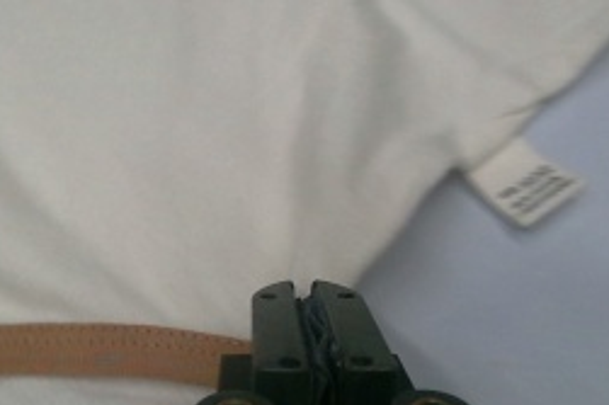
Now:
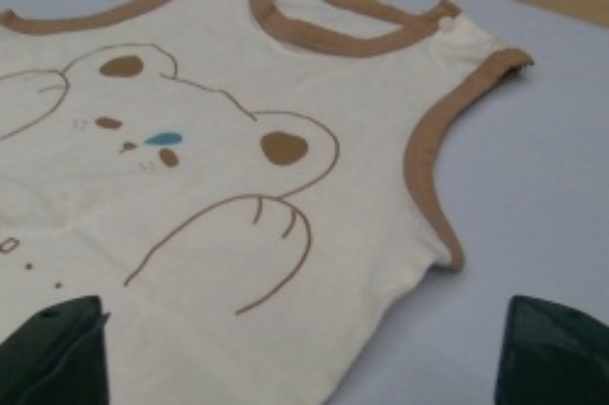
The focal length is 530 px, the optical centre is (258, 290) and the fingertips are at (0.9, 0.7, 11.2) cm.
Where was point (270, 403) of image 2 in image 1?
[499, 85]
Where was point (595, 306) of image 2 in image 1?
out of view
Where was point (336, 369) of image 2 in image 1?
[581, 52]
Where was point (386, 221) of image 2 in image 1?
out of view
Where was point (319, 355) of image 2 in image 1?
[559, 36]
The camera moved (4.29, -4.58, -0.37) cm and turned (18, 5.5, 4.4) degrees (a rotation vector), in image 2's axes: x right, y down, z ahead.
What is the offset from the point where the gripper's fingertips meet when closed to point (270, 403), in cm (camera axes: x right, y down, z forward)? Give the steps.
Same point in image 1: (499, 85)
Lens distortion: small
With the camera's turn undone = (499, 85) rotated by (-18, -5.5, -4.4) degrees = (417, 251)
Shift in y = 251 - 403 = -152 px
Pixels from centre = 251 - 290 = -39 px
Depth = (focal length × move down - pixels from centre × move ahead) / shift = (530 × (-4.58) - (-39) × (-0.37)) / (-152) = (-2427.4 - 14.43) / (-152) = -2441.83 / (-152) = 16.1 cm
Right of the camera = (x - centre x) × depth / focal length = (270 - 258) × 16.1 / 530 = 0.4 cm
Down from the camera = (y - centre y) × depth / focal length = (403 - 290) × 16.1 / 530 = 3.4 cm
Offset = (right, down, depth) - fingertips = (0.4, 3.4, 16.1) - (0.9, 0.7, 11.2) = (-0.5, 2.7, 4.9) cm
Between the fingers? no
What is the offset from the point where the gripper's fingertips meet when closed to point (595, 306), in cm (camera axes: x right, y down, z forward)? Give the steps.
Same point in image 1: out of view, so can't triangulate
Estimated depth ≈ 17.4 cm
Right of the camera = (x - centre x) × depth / focal length = (595 - 258) × 17.4 / 530 = 11.1 cm
Down from the camera = (y - centre y) × depth / focal length = (306 - 290) × 17.4 / 530 = 0.5 cm
Offset = (right, down, depth) - fingertips = (11.1, 0.5, 17.4) - (0.9, 0.7, 11.2) = (10.2, -0.2, 6.2) cm
Between the fingers? no
